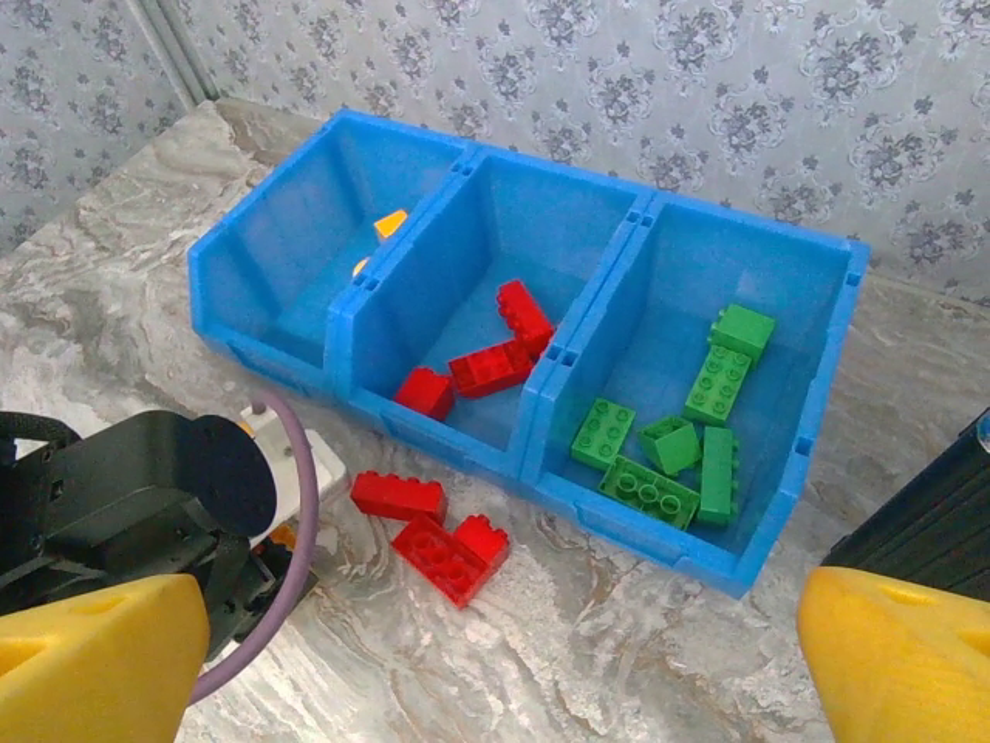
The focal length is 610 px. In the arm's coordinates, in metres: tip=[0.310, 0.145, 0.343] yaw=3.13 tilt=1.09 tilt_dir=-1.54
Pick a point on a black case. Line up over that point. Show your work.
Black case: pixel (928, 528)
Spot straight below the gripper: below the picture
Error right in the picture ≈ 0.181 m
Error up in the picture ≈ 0.078 m
Picture right, in the arm's axes = (cos(yaw), sin(yaw)) = (cos(3.13), sin(3.13)) = (-1.000, 0.012)
Picture up, in the arm's axes = (-sin(yaw), cos(yaw)) = (-0.012, -1.000)
Move = error right · picture right + error up · picture up = 0.181 · (-1.000, 0.012) + 0.078 · (-0.012, -1.000) = (-0.182, -0.076) m
New position = tip + move = (0.310, 0.145) + (-0.182, -0.076) = (0.128, 0.069) m
Distance to move = √((-0.182)² + (-0.076)²) = 0.197 m
Lined up before moving (within 0.02 m)? 0.197 ≥ 0.02, so no
